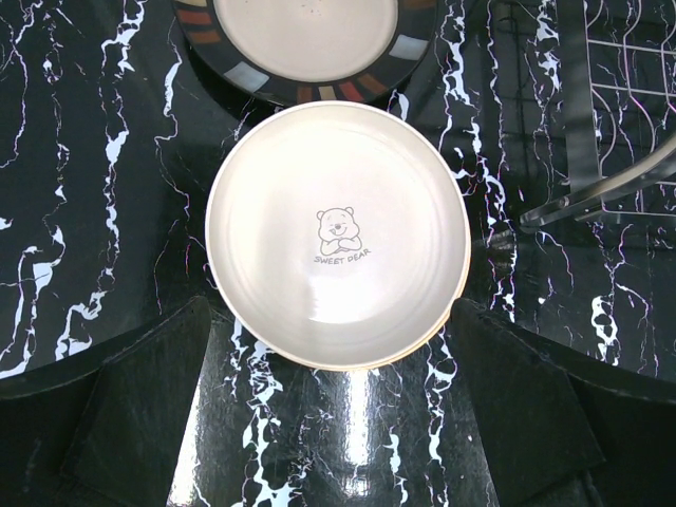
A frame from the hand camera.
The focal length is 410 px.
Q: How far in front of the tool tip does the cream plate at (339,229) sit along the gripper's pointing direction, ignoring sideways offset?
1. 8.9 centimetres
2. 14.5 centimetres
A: 2.
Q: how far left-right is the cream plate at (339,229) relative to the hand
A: 0.1 centimetres right
